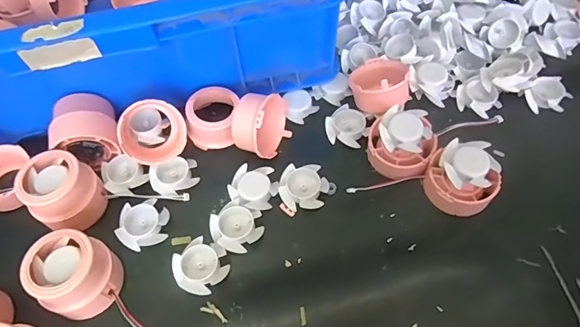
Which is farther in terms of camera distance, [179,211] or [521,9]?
[521,9]

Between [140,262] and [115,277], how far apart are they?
0.069 feet

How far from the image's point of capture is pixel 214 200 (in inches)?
14.22

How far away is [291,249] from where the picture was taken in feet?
1.10

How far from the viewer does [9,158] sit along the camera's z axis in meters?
0.36

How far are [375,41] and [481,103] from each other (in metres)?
0.12

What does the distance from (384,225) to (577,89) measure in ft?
0.73

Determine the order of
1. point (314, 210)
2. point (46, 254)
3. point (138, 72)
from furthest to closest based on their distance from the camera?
1. point (138, 72)
2. point (314, 210)
3. point (46, 254)

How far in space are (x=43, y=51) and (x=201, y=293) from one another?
0.20 meters

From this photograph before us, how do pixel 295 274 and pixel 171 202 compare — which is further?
pixel 171 202

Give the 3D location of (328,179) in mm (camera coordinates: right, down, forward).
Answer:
(32, 13, 362)

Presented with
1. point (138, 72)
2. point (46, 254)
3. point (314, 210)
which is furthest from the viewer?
point (138, 72)

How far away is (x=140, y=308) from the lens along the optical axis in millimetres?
312

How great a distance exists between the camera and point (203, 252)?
33.0 cm

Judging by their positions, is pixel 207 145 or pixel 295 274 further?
pixel 207 145

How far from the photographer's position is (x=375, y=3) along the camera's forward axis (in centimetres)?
43.4

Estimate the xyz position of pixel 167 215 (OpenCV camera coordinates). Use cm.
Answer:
(-10.0, 4.2, 35.1)

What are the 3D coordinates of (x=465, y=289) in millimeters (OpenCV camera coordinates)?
(127, 92, 312)

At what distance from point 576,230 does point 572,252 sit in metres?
0.02

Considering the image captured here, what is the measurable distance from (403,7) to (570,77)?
0.17m

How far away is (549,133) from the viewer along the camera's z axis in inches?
14.66

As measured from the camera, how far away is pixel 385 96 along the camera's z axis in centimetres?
38.3

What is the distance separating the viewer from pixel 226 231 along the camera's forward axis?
0.34 metres
